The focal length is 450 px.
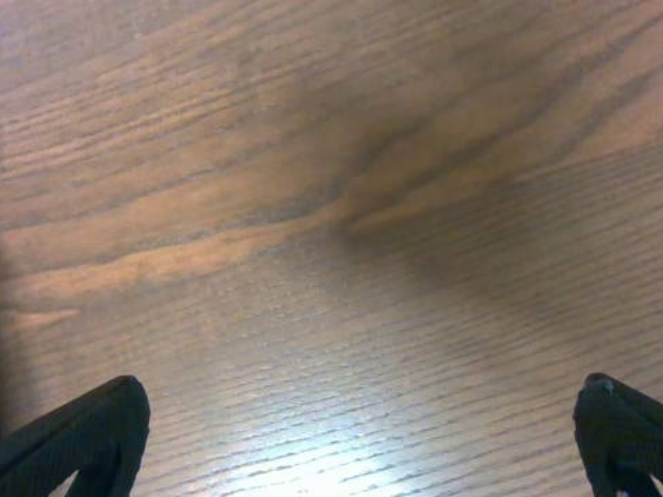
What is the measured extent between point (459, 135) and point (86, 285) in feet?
0.631

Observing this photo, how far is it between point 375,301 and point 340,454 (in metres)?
0.067

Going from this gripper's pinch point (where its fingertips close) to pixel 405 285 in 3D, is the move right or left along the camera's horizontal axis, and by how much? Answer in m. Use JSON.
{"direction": "right", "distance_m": 0.028}

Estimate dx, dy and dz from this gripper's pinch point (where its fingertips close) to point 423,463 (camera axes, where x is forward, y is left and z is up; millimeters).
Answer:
(90, -34, -55)

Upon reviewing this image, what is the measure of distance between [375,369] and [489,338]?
51 millimetres

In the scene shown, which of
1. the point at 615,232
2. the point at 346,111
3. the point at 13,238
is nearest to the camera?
the point at 615,232

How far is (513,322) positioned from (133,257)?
179mm

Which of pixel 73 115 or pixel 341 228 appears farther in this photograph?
pixel 73 115

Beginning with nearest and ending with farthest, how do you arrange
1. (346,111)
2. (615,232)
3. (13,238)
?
(615,232)
(346,111)
(13,238)

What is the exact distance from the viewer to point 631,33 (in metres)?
0.192

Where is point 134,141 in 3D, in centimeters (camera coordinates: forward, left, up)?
(23.1, 9.9, 5.4)

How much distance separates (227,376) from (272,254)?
5.9 cm

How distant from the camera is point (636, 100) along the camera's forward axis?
0.188m

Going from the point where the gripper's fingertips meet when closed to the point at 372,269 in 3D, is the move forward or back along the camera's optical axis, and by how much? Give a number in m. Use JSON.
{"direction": "forward", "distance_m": 0.105}

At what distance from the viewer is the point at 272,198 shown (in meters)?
0.213

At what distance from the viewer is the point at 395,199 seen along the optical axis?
0.663 feet

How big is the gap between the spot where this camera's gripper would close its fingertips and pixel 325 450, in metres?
0.112

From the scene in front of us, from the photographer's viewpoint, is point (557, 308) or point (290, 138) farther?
point (290, 138)

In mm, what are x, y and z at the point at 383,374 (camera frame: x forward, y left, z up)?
(193, -23, -55)

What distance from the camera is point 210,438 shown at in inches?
8.00

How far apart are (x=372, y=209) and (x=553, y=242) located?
0.261ft

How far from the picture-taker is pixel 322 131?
0.213 meters

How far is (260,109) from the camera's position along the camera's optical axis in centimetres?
22.0

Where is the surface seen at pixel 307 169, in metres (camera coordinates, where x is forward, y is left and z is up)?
(0.212, 0.011, 0.037)

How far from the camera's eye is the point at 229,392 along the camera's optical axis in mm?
204

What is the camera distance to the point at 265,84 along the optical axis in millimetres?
222

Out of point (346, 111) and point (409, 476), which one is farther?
point (346, 111)
